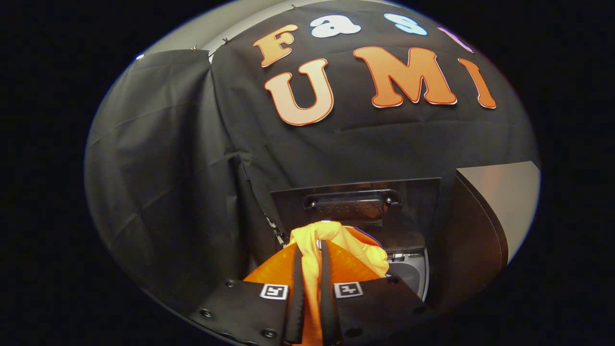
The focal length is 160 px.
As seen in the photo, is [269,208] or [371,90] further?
[269,208]

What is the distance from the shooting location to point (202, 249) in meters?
0.601

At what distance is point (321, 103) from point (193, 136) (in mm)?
670

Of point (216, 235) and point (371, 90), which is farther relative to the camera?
point (216, 235)

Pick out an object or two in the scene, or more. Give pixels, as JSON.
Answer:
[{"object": "yellow-orange garment", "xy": [336, 240]}]

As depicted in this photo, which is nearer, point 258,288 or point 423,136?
point 258,288

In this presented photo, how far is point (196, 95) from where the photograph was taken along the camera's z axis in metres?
0.589

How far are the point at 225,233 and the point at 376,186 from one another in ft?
2.695

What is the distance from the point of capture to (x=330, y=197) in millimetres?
350

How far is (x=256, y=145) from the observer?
85.1 centimetres

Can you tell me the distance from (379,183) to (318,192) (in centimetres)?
13.7

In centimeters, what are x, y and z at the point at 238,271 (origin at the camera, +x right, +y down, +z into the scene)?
(-46.0, 66.4, 74.1)

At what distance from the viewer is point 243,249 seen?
0.815m

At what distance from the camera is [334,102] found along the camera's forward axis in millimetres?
601

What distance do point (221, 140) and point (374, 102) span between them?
79.6 cm

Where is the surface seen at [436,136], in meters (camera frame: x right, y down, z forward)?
(0.511, -0.202, 0.470)

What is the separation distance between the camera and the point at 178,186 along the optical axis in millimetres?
553

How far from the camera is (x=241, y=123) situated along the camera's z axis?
80.0 centimetres
